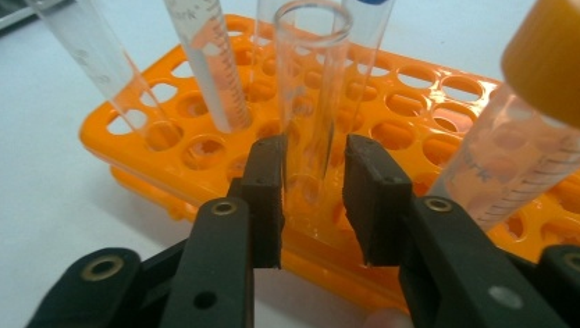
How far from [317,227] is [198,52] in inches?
2.75

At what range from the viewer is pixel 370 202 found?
7.8cm

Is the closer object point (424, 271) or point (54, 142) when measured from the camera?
point (424, 271)

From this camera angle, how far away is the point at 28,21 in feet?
0.951

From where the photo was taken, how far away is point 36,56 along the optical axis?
25.7 cm

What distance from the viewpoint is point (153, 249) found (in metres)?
0.152

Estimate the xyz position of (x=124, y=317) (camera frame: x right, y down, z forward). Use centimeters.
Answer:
(-2.8, 2.6, 5.1)

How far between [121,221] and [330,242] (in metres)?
0.123

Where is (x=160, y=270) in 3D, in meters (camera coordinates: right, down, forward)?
(-0.027, 0.022, 0.064)

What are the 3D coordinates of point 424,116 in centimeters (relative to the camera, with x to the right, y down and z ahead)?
(6.2, -2.2, 13.7)

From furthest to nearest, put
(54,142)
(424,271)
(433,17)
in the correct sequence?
(433,17) > (54,142) > (424,271)

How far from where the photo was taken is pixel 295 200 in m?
0.096

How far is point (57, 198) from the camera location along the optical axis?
17.2cm

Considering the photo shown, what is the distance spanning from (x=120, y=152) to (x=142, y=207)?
1.95 inches

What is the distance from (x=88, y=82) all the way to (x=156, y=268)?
0.232m

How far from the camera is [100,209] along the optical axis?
167mm

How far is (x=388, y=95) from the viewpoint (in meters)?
0.147

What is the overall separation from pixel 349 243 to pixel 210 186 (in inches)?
2.20

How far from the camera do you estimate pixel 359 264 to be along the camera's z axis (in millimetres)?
90

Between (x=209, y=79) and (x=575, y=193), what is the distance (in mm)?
145

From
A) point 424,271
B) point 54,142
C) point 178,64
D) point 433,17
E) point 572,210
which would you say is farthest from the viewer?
point 433,17

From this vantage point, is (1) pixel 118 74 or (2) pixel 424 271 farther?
(1) pixel 118 74

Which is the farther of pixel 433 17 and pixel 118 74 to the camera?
pixel 433 17
